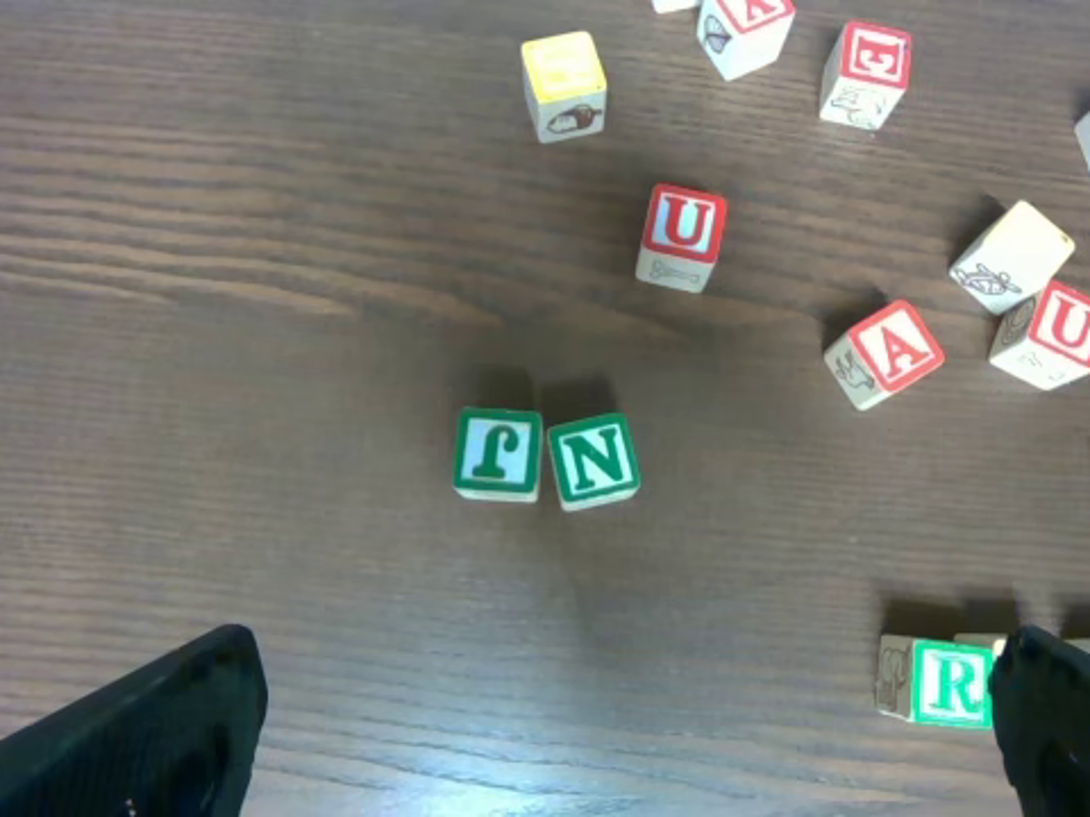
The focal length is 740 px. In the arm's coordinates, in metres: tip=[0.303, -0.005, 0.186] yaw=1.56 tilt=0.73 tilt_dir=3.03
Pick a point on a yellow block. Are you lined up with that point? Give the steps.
Yellow block: pixel (562, 60)
Spot straight below the gripper: (572, 629)
Gap right in the picture ≈ -0.010 m
Gap up in the picture ≈ 0.227 m
Picture right, in the arm's axes = (cos(yaw), sin(yaw)) = (cos(1.56), sin(1.56)) = (0.011, 1.000)
Picture up, in the arm's axes = (-sin(yaw), cos(yaw)) = (-1.000, 0.011)
Move = gap right × picture right + gap up × picture up = -0.010 × (0.011, 1.000) + 0.227 × (-1.000, 0.011) = (-0.227, -0.008) m
New position = tip + move = (0.303, -0.005) + (-0.227, -0.008) = (0.076, -0.013) m
Length of the move = √((-0.227)² + (-0.008)²) = 0.227 m
Lined up (within 0.02 m)? 0.227 ≥ 0.02, so no
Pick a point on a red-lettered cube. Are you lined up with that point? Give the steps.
Red-lettered cube: pixel (884, 352)
Spot straight below the gripper: (572, 629)
Gap right in the picture ≈ 0.117 m
Gap up in the picture ≈ 0.104 m
Picture right, in the arm's axes = (cos(yaw), sin(yaw)) = (cos(1.56), sin(1.56)) = (0.011, 1.000)
Picture up, in the arm's axes = (-sin(yaw), cos(yaw)) = (-1.000, 0.011)
Move = gap right × picture right + gap up × picture up = 0.117 × (0.011, 1.000) + 0.104 × (-1.000, 0.011) = (-0.103, 0.118) m
New position = tip + move = (0.303, -0.005) + (-0.103, 0.118) = (0.200, 0.113) m
Length of the move = √((-0.103)² + 0.118²) = 0.157 m
Lined up (within 0.02 m)? 0.157 ≥ 0.02, so no
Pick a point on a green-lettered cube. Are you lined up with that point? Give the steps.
Green-lettered cube: pixel (502, 434)
Spot straight below the gripper: (572, 629)
Gap right in the picture ≈ -0.028 m
Gap up in the picture ≈ 0.069 m
Picture right, in the arm's axes = (cos(yaw), sin(yaw)) = (cos(1.56), sin(1.56)) = (0.011, 1.000)
Picture up, in the arm's axes = (-sin(yaw), cos(yaw)) = (-1.000, 0.011)
Move = gap right × picture right + gap up × picture up = -0.028 × (0.011, 1.000) + 0.069 × (-1.000, 0.011) = (-0.069, -0.027) m
New position = tip + move = (0.303, -0.005) + (-0.069, -0.027) = (0.234, -0.032) m
Length of the move = √((-0.069)² + (-0.027)²) = 0.074 m
Lined up (within 0.02 m)? 0.074 ≥ 0.02, so no
